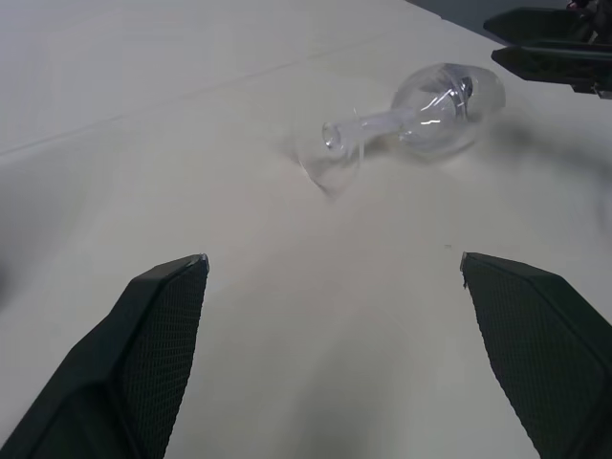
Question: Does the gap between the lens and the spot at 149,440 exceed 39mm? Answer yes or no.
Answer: Yes

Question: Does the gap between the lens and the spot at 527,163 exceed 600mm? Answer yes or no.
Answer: No

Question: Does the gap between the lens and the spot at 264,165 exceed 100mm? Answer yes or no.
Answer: Yes

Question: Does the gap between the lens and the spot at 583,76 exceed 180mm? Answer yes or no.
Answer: Yes

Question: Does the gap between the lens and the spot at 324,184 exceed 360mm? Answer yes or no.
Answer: No

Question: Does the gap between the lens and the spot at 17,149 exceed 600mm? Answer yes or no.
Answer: No

